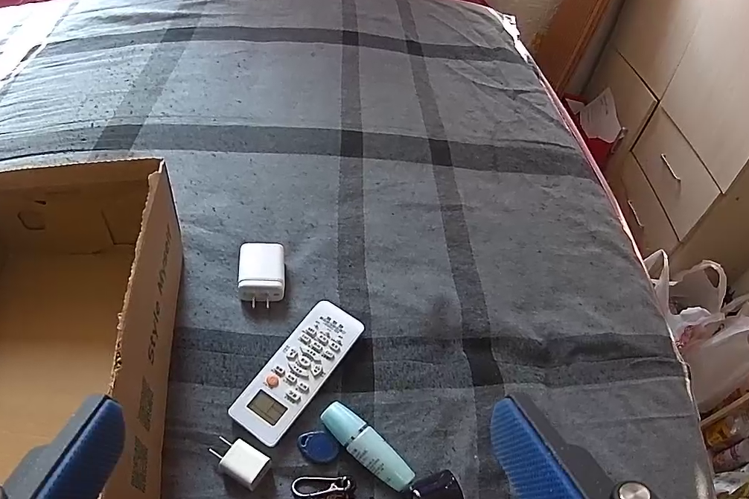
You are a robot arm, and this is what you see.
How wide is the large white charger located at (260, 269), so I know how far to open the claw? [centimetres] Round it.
4 centimetres.
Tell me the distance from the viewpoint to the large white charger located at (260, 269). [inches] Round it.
17 inches.
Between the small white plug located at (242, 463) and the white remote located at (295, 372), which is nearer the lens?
The small white plug.
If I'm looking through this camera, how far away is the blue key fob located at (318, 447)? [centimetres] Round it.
34 centimetres.
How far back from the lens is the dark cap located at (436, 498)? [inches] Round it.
11 inches.
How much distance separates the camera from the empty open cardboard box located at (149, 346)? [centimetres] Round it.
31 centimetres.
